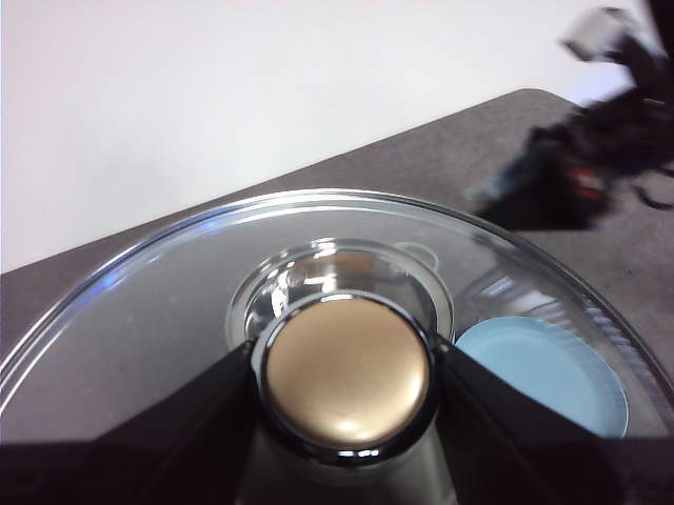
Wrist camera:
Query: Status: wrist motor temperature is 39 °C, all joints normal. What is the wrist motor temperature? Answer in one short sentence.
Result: The wrist motor temperature is 39 °C.
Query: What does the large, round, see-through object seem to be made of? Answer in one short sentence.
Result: It seems to be made mostly of clear glass.
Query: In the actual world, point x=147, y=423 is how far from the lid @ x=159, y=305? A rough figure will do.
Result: around 11 centimeters
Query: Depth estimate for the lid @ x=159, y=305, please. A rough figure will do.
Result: around 19 centimeters
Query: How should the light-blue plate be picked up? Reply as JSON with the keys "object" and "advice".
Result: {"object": "light-blue plate", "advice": "Clear away anything above it first, then grip it gently by the rim and keep it level."}
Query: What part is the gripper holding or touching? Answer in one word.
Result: Knob
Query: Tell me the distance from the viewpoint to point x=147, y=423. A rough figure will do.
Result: around 8 centimeters
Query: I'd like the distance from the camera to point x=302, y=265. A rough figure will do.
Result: around 19 centimeters
